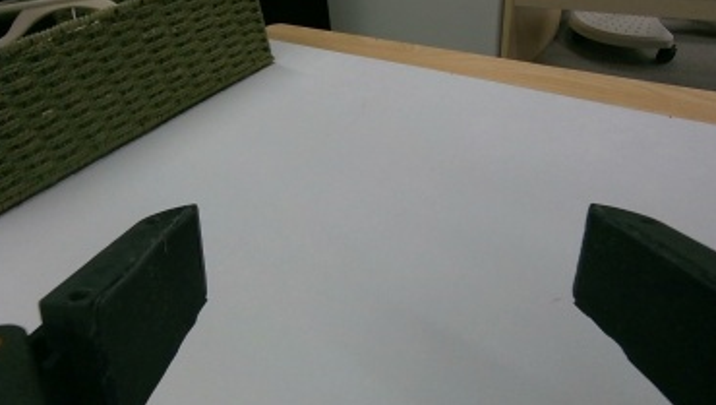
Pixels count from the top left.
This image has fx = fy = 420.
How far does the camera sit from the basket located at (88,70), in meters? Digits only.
0.377
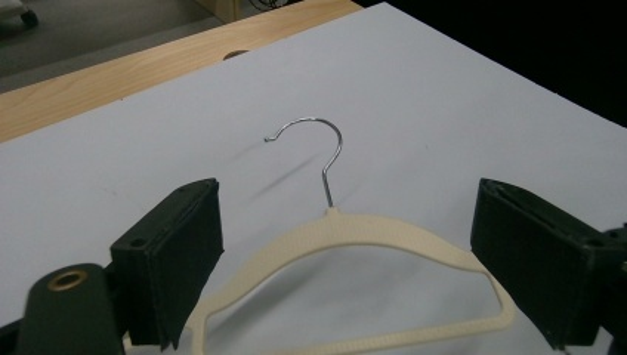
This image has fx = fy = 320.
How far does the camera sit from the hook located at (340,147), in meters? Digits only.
0.282
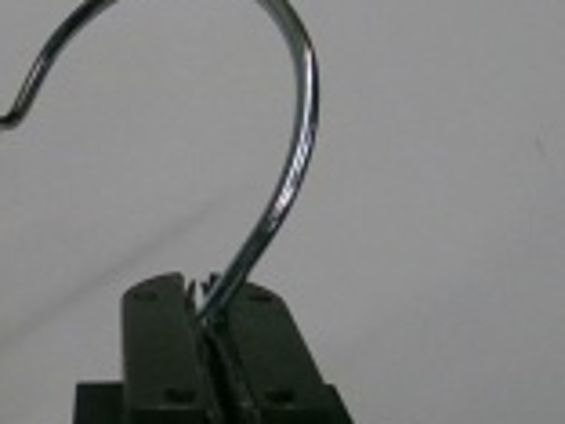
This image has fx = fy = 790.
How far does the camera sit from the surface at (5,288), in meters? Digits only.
0.157
